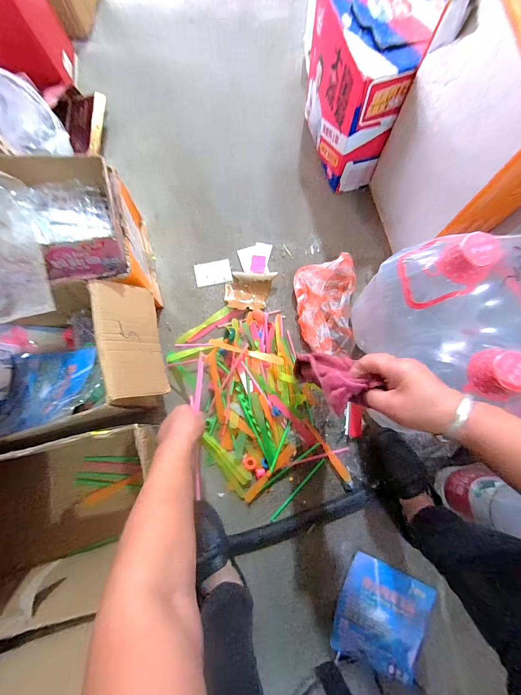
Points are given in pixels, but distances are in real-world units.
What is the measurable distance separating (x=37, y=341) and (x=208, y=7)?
1.147 metres

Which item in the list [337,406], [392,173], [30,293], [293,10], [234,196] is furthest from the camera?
[293,10]

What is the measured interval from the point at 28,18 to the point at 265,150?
0.623 m

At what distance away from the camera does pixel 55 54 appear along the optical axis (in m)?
0.765

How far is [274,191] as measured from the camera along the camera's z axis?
782 mm

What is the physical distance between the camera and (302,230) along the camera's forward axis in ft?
2.503

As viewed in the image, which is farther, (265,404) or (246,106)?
(246,106)

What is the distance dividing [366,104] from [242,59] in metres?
0.600

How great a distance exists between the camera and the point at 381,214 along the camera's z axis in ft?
2.424

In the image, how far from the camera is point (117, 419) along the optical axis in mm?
695

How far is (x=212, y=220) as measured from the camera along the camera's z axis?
0.762m

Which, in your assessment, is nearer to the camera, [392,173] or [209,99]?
[392,173]

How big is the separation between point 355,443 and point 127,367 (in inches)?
19.09

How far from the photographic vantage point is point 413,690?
1.705ft

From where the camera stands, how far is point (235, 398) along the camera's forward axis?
2.095 ft

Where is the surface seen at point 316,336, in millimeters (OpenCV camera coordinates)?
(129, -26, 675)

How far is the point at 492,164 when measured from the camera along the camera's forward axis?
42.5cm

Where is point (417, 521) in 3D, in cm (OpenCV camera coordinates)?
(25.9, 28.7, 48.5)

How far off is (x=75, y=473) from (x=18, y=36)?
3.253ft

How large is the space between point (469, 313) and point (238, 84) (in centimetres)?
91.1

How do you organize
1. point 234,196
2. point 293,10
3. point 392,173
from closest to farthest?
point 392,173 < point 234,196 < point 293,10

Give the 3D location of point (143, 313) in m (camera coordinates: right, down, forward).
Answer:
(-0.228, -0.067, 0.572)

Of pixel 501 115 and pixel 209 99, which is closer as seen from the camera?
pixel 501 115
